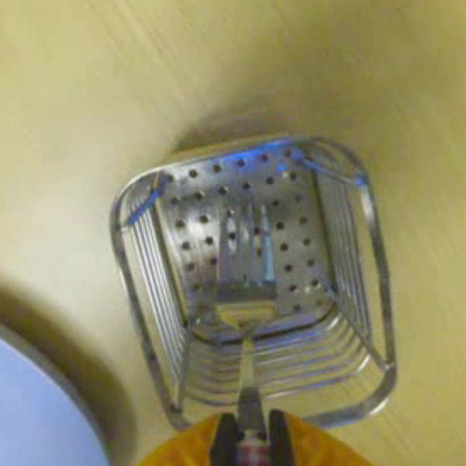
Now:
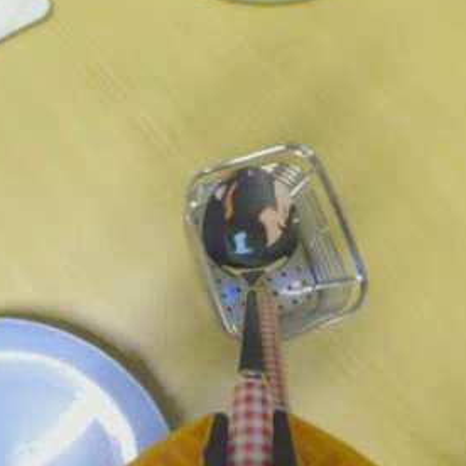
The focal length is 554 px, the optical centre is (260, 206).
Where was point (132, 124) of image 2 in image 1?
[94, 12]
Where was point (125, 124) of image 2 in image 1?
[84, 11]
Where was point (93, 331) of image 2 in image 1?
[16, 298]
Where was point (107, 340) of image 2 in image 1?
[32, 310]
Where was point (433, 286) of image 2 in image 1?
out of view
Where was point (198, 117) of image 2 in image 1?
[193, 7]
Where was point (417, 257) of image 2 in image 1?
out of view
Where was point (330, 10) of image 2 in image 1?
out of view
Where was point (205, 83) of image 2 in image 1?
out of view
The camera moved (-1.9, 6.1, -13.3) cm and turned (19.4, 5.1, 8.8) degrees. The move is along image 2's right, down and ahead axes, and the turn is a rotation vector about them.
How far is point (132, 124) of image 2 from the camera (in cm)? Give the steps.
Same point in image 1: (94, 12)
Lens distortion: too large to triangulate
Depth by eye ≈ 38.8 cm
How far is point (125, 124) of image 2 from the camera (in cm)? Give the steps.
Same point in image 1: (84, 11)
Lens distortion: too large to triangulate
Depth by eye ≈ 38.7 cm
